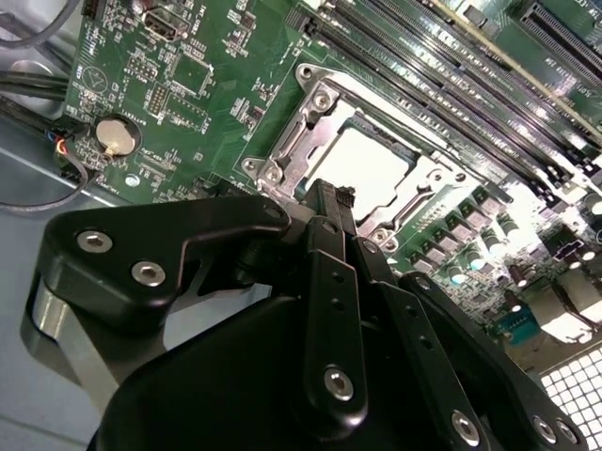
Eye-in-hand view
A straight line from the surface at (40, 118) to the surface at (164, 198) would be 8.3 cm long.
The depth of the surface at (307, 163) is 18.6 cm.
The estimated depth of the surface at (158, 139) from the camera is 19.4 cm.
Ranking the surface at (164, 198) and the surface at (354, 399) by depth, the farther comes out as the surface at (164, 198).
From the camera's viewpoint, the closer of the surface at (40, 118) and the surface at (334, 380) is the surface at (334, 380).
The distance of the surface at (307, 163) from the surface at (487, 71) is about 8.9 cm.
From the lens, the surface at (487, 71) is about 15.9 cm away.
